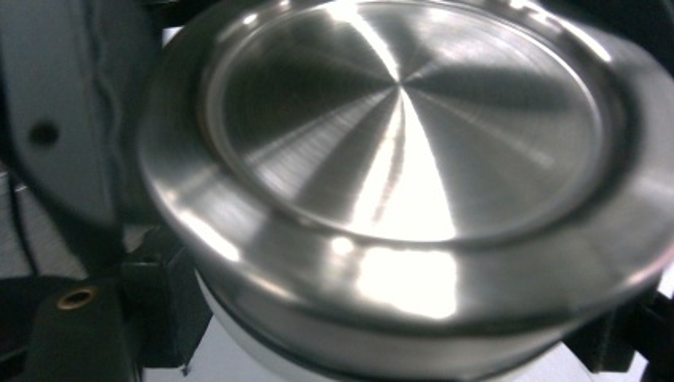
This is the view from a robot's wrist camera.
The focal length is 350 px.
1. Roughly how far is point (188, 341) from point (64, 296) in the actual scene (m)?
0.025 m.
2. I want to know how far point (154, 249) is from point (611, 347). Use m.
0.097 m.
3. From the camera, how far is point (649, 336) (m)?
0.067 m.
4. I want to know how far point (611, 347) is from the camera. Use m.
0.072 m.
5. the depth at point (188, 341) (m)?
0.074 m.
